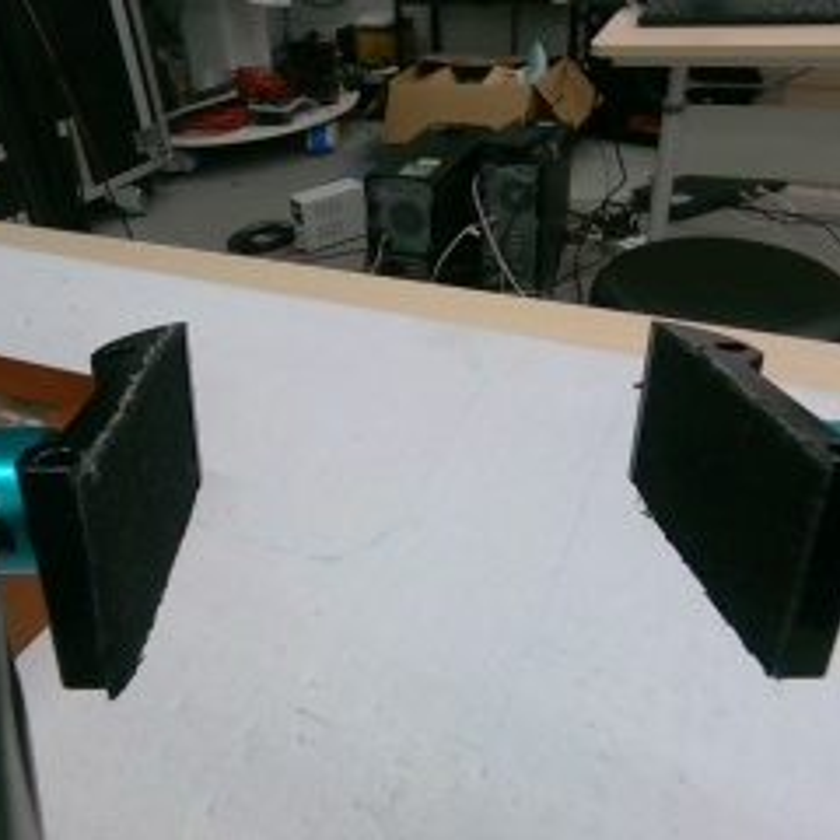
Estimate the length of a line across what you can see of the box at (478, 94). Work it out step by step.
Actual size ≈ 67.7 cm
Edge pixels: (390, 103), (588, 84)
Apparent size = √((588 - 390)² + (103 - 84)²) = 199 px
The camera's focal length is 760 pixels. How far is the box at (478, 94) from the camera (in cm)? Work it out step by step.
Depth = focal length · actual size / apparent size = 760 · 67.7 / 199 = 258.6 cm
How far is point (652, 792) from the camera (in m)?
0.231
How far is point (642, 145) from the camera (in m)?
2.656
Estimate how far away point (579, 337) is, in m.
0.460
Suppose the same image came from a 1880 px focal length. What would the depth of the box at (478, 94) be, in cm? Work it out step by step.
Depth = focal length · actual size / apparent size = 1880 · 67.7 / 199 = 639.6 cm
